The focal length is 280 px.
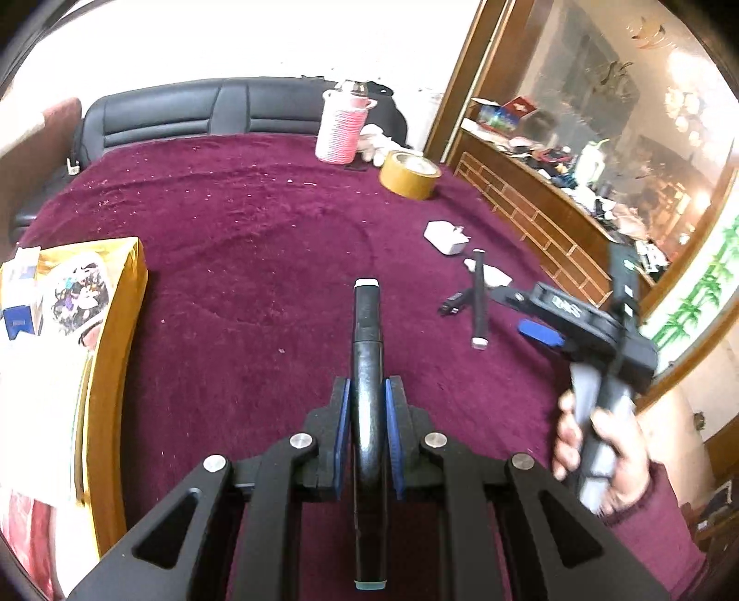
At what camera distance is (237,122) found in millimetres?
1027

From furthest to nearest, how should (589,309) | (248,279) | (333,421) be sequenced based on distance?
(248,279) > (589,309) > (333,421)

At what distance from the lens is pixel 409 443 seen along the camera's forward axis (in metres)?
0.078

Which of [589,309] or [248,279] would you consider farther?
[248,279]

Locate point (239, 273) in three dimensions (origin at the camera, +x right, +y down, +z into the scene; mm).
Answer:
(-121, -36, 249)

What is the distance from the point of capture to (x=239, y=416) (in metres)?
0.165

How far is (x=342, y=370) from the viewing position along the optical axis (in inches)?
8.37

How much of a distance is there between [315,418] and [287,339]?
13.4 centimetres

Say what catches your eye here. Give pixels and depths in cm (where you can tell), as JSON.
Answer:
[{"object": "gold box", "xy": [111, 351]}, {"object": "black marker", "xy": [367, 351], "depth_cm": 11.9}]

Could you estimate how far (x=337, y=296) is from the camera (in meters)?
0.263

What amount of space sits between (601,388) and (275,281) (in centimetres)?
30.3

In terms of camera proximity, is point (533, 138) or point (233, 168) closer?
point (233, 168)

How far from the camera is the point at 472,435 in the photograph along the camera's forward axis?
0.200 metres

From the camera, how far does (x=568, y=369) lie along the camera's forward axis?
284mm

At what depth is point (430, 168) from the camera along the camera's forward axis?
18.96 inches

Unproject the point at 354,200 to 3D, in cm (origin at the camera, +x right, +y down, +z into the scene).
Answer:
(-2.0, -16.6, 40.5)

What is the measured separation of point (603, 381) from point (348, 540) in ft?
0.724

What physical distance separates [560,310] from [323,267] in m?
0.222
